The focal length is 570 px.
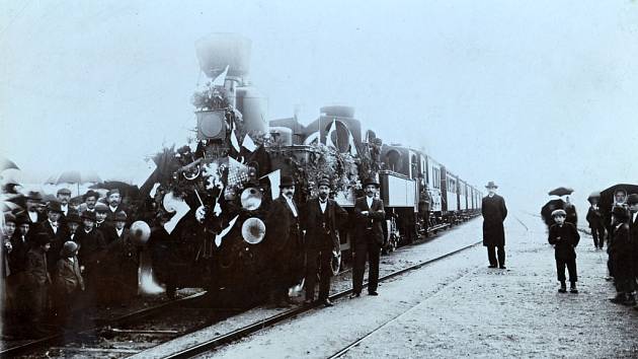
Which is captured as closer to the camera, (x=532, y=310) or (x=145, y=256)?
(x=532, y=310)

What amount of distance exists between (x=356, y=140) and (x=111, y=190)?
18.5ft

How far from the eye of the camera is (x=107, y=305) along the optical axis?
23.7ft

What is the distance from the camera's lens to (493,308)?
21.0 feet

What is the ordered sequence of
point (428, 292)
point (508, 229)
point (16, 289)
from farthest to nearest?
point (508, 229), point (428, 292), point (16, 289)

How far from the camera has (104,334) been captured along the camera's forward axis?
5.65 metres

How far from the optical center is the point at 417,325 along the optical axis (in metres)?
5.59

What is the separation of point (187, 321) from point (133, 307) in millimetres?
1188

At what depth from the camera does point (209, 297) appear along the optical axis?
7879 millimetres

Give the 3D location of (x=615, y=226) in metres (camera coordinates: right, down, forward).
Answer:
(3.54, 0.56, 6.77)

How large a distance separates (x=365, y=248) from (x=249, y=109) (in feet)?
8.35

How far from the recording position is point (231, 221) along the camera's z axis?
23.1ft

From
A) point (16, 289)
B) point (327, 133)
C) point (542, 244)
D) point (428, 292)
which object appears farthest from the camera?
point (542, 244)

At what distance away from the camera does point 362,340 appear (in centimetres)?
501

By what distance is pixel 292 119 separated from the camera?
36.0 ft

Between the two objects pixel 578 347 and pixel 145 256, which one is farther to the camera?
pixel 145 256

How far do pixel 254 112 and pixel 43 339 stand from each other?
4073 mm

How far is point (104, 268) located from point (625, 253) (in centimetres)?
607

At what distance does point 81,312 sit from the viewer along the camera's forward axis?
253 inches

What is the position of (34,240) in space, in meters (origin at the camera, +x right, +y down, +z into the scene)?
(-2.71, 0.58, 5.41)

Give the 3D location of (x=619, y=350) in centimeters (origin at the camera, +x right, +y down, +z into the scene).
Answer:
(242, 138, 457)

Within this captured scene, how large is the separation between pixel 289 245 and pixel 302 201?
1.05 meters

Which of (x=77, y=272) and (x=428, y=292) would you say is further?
(x=428, y=292)
